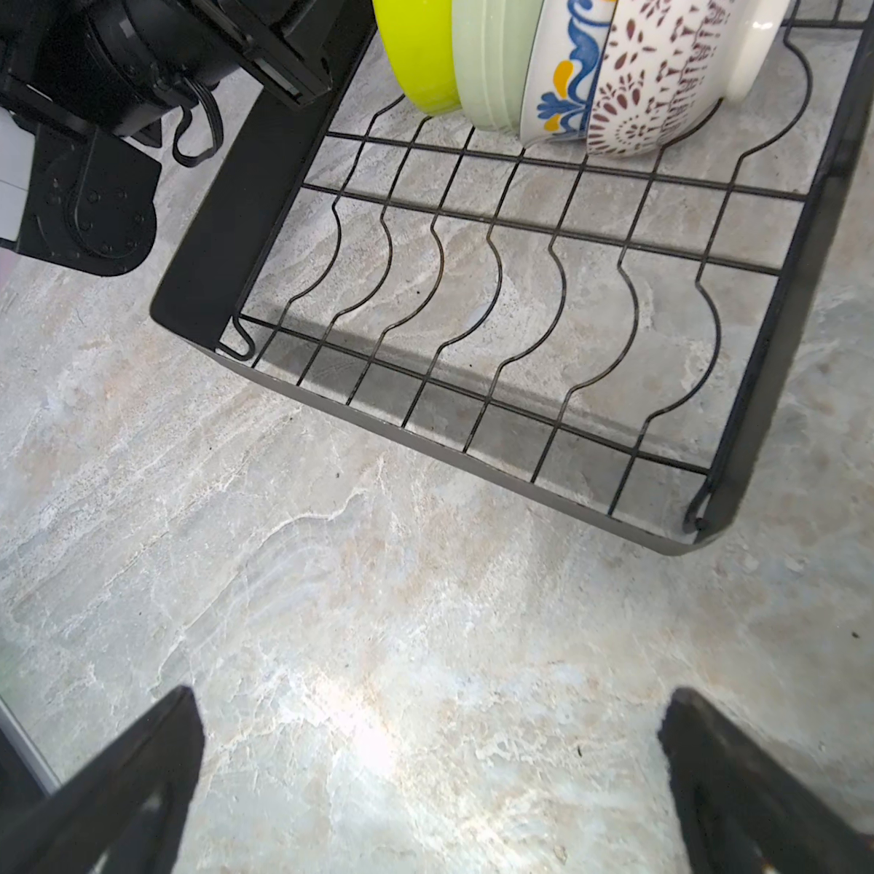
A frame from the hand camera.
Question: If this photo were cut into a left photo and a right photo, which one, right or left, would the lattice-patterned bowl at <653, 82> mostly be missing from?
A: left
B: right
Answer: A

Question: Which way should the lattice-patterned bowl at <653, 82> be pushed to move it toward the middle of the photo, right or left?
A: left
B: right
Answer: A

